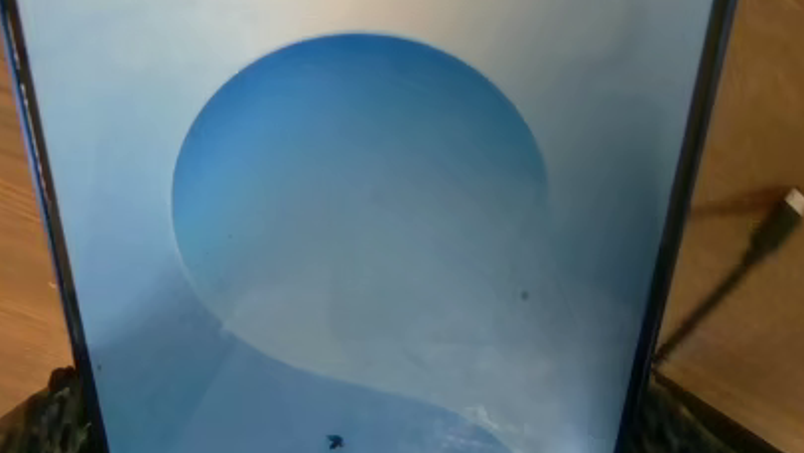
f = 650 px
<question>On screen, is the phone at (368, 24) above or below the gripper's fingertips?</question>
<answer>above</answer>
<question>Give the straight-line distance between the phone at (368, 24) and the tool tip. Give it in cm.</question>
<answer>5.7</answer>
